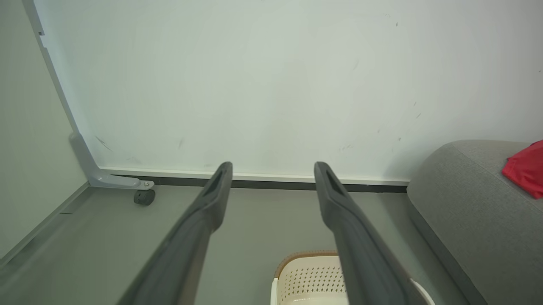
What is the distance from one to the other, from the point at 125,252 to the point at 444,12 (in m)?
1.075

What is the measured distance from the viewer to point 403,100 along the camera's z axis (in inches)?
25.23

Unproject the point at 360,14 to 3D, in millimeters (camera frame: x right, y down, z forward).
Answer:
(222, -381, 508)

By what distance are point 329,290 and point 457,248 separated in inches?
13.77

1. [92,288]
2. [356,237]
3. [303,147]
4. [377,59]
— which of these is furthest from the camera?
[303,147]

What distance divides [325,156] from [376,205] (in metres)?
0.292

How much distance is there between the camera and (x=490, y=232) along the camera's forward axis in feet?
1.421

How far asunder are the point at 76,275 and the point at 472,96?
126.2 centimetres

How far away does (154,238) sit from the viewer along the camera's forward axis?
58.1cm

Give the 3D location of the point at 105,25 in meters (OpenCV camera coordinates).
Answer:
(-0.428, -0.348, 0.486)

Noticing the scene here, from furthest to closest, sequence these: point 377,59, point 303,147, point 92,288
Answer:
point 303,147
point 377,59
point 92,288

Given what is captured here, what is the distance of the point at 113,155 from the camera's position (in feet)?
2.238

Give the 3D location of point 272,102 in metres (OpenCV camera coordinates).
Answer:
(-0.003, -0.183, 0.621)

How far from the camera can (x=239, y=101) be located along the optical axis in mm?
615

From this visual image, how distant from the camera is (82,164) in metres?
0.597

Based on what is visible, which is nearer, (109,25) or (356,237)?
(356,237)

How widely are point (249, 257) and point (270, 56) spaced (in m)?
0.565

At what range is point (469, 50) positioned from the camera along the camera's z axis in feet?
1.849

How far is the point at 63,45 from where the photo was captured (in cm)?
49.9

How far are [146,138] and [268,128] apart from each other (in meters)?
0.404

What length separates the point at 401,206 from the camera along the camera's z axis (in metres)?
0.794

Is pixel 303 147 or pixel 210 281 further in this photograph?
pixel 303 147
